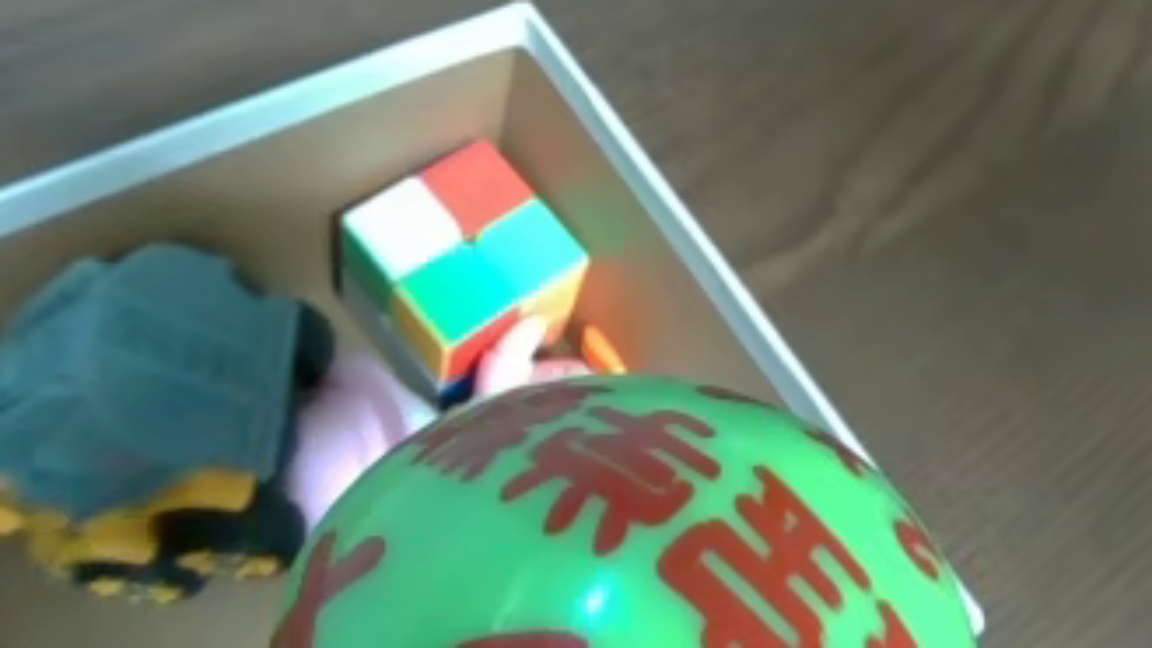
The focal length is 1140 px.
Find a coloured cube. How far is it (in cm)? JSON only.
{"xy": [460, 264], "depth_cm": 30.3}
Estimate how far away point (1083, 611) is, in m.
0.35
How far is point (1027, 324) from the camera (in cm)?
40.0
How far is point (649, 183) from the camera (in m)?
0.27
